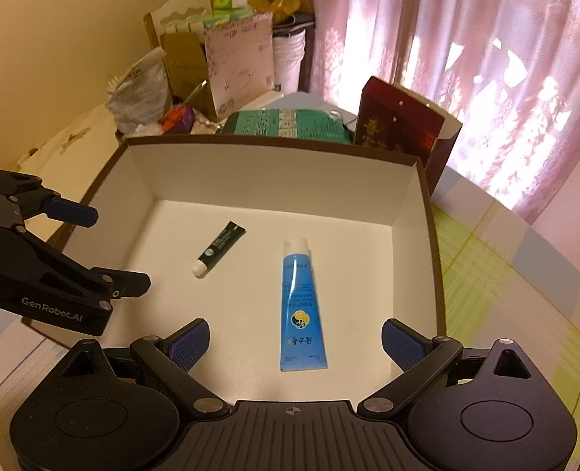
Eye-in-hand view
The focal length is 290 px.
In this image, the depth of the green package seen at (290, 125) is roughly 43.2 centimeters.
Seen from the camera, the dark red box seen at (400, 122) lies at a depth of 26.7 centimeters.
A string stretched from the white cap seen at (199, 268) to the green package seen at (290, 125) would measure 26.2 centimeters.
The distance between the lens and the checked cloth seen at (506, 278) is 30.4 centimeters.
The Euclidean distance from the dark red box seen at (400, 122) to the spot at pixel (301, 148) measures 10.6 centimeters.
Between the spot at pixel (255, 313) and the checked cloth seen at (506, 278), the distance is 32.6 centimeters.
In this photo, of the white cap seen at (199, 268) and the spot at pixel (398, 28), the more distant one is the spot at pixel (398, 28).
